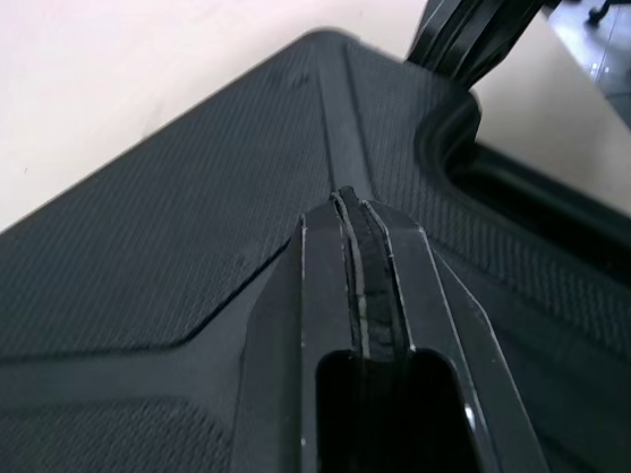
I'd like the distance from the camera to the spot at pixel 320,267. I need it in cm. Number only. 6.7
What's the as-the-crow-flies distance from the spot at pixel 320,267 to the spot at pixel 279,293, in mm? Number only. 7
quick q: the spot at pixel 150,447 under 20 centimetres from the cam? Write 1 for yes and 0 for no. 1
